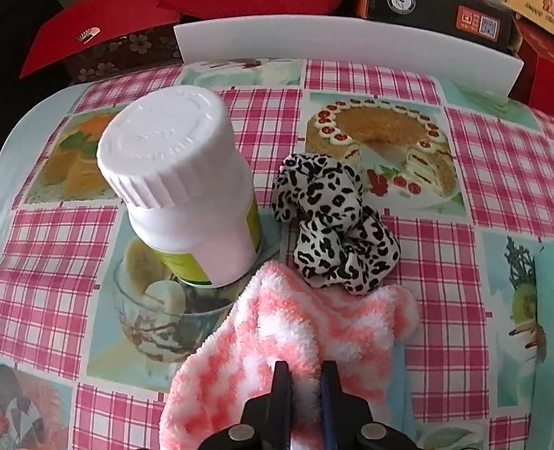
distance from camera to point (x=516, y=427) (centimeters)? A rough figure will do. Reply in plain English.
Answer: The depth of point (x=516, y=427) is 12 centimeters.
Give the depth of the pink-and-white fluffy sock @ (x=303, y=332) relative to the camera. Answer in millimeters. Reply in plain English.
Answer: The estimated depth of the pink-and-white fluffy sock @ (x=303, y=332) from the camera is 118 millimeters.
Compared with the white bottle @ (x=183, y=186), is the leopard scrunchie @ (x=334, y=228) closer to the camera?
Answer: No.
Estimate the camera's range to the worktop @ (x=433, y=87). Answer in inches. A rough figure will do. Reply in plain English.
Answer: The worktop @ (x=433, y=87) lies at roughly 10 inches from the camera.
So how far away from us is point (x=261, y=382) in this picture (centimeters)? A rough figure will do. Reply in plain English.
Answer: In this image, the depth of point (x=261, y=382) is roughly 12 centimeters.
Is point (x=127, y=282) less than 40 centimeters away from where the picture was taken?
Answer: Yes.
